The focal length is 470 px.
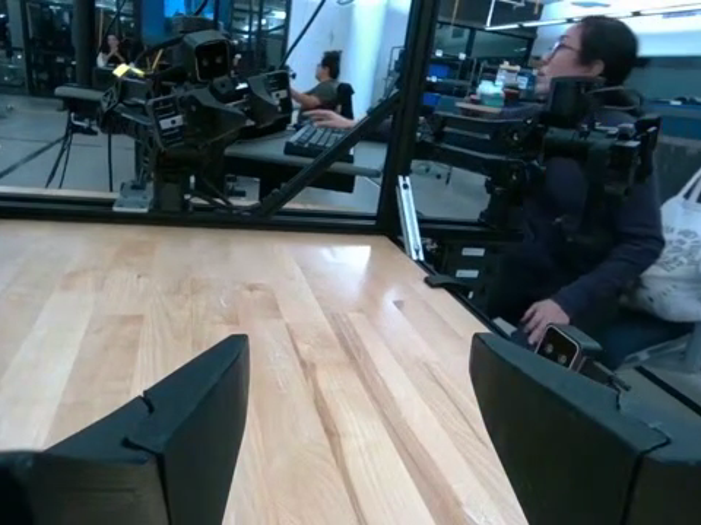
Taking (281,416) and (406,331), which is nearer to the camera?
(281,416)

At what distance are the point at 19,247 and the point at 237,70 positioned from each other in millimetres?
349

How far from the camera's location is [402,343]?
48.6 centimetres

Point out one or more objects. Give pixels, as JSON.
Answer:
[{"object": "seated person", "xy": [583, 191]}]

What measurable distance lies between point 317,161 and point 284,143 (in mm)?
383

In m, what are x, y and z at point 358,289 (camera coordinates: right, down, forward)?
(0.009, 0.034, 0.592)

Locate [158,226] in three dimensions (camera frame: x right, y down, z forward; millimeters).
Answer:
(-288, -53, 689)

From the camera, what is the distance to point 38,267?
0.51m

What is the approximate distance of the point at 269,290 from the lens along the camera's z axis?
550mm

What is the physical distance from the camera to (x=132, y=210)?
0.69 meters

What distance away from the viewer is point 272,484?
289mm

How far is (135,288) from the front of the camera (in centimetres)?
50.3

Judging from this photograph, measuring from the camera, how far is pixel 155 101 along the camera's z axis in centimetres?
51.5

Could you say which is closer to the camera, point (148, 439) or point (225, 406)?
point (148, 439)

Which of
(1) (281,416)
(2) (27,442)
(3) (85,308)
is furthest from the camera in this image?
(3) (85,308)

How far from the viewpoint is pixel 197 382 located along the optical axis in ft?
0.25

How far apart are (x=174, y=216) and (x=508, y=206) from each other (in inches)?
23.36

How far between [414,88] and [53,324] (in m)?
0.60
